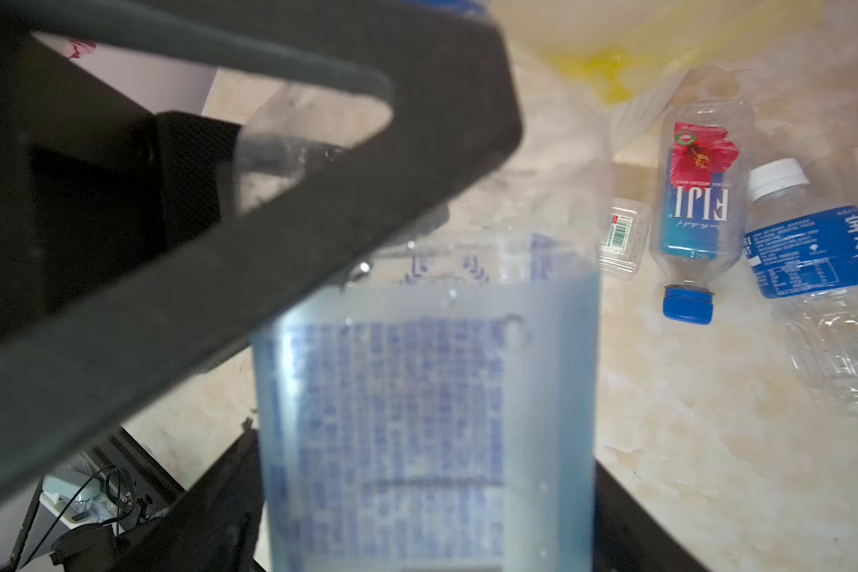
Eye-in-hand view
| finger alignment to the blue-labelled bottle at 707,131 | 240 mm right; 25 mm up |
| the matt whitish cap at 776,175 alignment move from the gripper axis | 276 mm right; 2 mm up |
